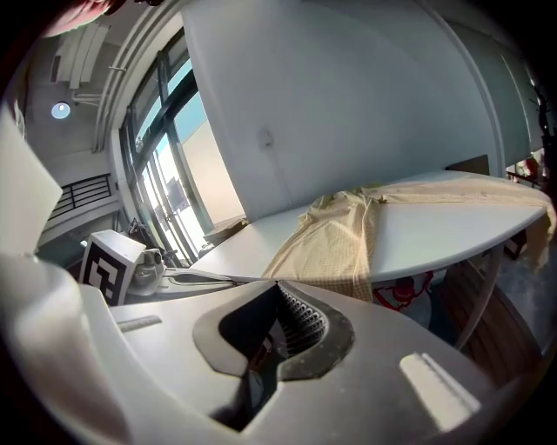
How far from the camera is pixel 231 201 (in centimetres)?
140.2

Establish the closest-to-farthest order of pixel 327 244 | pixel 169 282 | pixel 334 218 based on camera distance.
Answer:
pixel 169 282 → pixel 327 244 → pixel 334 218

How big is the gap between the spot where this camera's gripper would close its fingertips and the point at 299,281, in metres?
0.127

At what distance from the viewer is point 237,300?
0.217 feet

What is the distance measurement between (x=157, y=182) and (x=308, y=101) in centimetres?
251.8

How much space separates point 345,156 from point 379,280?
2.407 feet

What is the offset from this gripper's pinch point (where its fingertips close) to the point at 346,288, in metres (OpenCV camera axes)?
(0.113, 0.056, 0.070)

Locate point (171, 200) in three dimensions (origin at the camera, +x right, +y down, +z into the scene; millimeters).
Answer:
(-1714, -286, 1757)

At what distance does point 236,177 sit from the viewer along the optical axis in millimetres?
929

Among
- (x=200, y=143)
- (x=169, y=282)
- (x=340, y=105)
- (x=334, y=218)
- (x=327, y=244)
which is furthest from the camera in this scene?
(x=200, y=143)

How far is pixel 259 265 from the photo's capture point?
0.303 metres

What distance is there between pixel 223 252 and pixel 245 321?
19.41 inches

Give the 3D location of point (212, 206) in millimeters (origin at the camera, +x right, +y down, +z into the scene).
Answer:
(-811, -146, 1532)

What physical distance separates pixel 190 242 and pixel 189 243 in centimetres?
5.2

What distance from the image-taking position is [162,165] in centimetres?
160.7

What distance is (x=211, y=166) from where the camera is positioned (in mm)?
1340

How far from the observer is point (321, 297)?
72 millimetres

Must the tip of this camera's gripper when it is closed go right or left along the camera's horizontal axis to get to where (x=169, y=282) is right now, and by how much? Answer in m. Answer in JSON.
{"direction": "left", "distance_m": 0.129}

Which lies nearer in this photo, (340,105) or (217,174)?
(340,105)

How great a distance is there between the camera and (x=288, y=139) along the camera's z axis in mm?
741

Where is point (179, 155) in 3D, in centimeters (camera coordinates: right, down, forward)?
(-132.0, -84.8, 142.4)

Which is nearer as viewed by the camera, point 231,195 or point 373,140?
point 373,140

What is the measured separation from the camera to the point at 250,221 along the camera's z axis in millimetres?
1010

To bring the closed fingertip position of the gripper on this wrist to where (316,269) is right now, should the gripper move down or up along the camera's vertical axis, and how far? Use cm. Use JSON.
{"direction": "down", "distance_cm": 3.7}

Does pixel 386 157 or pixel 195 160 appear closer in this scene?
pixel 386 157

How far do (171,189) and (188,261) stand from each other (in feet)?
4.219

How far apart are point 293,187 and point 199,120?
144.3 centimetres
